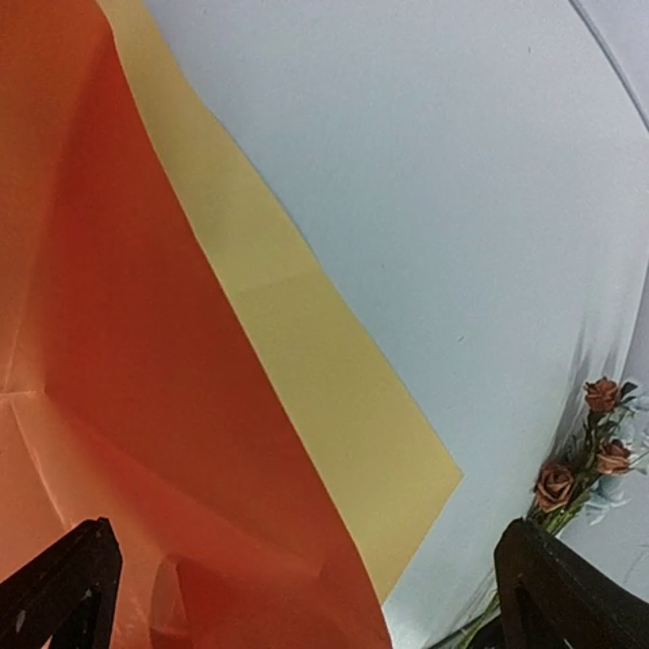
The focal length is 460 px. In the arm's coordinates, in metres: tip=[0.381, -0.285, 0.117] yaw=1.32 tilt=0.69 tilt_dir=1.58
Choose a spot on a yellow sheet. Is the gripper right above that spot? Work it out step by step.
Yellow sheet: pixel (388, 473)
Going straight down, the gripper lands at: (143, 385)
Gap right in the image ≈ 0.144 m
Gap up in the image ≈ -0.104 m
Image right, in the arm's axes = (cos(yaw), sin(yaw)) = (cos(1.32), sin(1.32)) = (0.248, 0.969)
Image up, in the arm's axes = (-sin(yaw), cos(yaw)) = (-0.969, 0.248)
Move = gap right * image right + gap up * image up = 0.144 * (0.248, 0.969) + (-0.104) * (-0.969, 0.248) = (0.136, 0.114) m
Goal = tip + move = (0.381, -0.285) + (0.136, 0.114) = (0.517, -0.171) m
Distance to move = sqrt(0.136^2 + 0.114^2) = 0.177 m
Lined up (within 0.02 m)? 0.177 >= 0.02, so no
